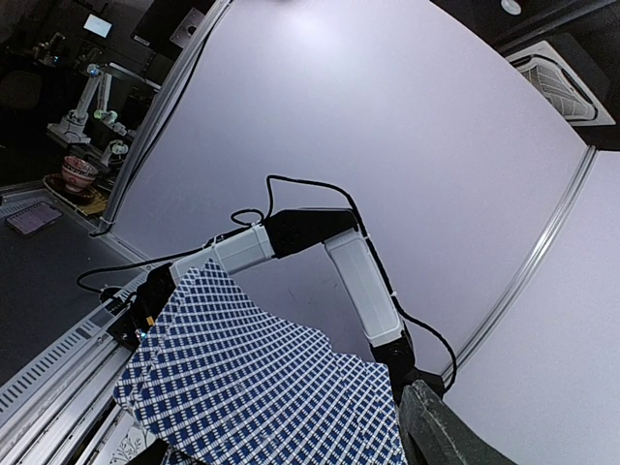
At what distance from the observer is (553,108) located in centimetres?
69.3

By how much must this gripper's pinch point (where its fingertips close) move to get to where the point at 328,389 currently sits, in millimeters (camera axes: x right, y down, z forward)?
(4, -2, 4)

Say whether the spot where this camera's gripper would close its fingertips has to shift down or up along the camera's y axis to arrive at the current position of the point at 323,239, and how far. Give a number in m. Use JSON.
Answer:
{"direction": "up", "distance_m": 0.040}

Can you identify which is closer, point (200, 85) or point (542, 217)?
point (200, 85)

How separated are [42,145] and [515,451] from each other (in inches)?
136.54

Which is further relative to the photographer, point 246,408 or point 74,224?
point 74,224

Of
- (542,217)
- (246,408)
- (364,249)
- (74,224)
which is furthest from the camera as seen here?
(542,217)

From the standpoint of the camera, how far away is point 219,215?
2.504 ft

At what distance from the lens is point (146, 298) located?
545 millimetres

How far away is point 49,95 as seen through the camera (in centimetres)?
264.3

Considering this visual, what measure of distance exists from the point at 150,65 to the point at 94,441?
410.3 cm

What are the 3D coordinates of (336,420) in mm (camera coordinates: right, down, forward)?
(7, 54, 83)

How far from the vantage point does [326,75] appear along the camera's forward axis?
2.265 ft

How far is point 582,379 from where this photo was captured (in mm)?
463

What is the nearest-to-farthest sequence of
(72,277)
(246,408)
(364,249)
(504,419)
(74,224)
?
(246,408), (364,249), (72,277), (504,419), (74,224)

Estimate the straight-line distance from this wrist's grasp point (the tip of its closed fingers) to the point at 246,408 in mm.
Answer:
26

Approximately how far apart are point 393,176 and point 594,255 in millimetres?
545

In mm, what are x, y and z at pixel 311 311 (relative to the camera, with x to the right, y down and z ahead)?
(-1, 203, 818)

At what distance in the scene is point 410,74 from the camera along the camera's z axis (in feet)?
2.256

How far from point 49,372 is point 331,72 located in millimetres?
786

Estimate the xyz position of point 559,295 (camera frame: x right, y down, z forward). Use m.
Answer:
(0.611, 0.160, 0.645)

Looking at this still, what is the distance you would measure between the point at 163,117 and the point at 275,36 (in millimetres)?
325

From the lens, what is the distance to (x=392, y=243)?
2.551 ft

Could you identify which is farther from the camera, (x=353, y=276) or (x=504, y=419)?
(x=504, y=419)

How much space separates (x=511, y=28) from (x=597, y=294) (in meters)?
2.519

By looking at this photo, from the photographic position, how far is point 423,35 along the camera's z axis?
664 mm

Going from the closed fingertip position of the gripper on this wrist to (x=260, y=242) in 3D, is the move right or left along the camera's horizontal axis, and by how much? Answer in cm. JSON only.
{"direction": "left", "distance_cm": 7.8}
